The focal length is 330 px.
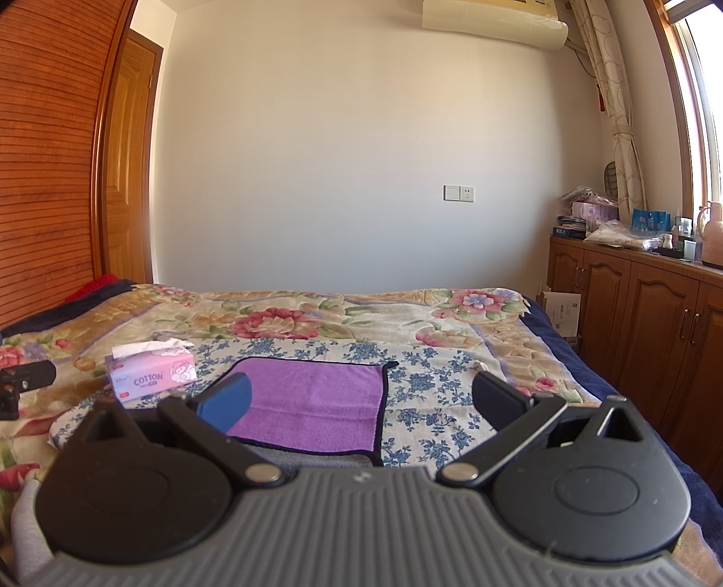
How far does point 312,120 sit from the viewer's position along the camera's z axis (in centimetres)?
165.2

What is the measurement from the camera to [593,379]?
0.557 m

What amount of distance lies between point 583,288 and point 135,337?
1.771 meters

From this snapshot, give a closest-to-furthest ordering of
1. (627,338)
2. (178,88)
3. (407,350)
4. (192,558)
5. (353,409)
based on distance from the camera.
(192,558), (353,409), (407,350), (627,338), (178,88)

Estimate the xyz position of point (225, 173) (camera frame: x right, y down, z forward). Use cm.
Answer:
(-80.3, -71.7, 174.5)

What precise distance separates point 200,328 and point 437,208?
4.431ft

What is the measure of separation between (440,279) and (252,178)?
1199 millimetres

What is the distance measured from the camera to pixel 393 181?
1.709 metres

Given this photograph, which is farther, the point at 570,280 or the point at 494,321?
the point at 570,280

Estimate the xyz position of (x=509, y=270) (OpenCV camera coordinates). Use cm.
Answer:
(83.0, -14.3, 176.9)

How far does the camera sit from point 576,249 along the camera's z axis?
1407 millimetres

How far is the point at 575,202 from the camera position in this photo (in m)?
1.480

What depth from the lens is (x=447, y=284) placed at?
71.51 inches

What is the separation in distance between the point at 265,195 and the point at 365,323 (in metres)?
1.208

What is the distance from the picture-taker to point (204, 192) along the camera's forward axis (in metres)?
1.778

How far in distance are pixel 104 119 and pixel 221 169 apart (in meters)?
0.968

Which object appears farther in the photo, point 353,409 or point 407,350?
point 407,350

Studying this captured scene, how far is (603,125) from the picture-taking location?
4.782ft

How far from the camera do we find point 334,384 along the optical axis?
0.521 meters

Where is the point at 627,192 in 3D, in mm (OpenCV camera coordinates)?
(1296, -506, 1195)

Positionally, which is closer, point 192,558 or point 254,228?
point 192,558

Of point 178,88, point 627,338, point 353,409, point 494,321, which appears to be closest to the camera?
point 353,409

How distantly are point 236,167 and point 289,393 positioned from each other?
5.410ft
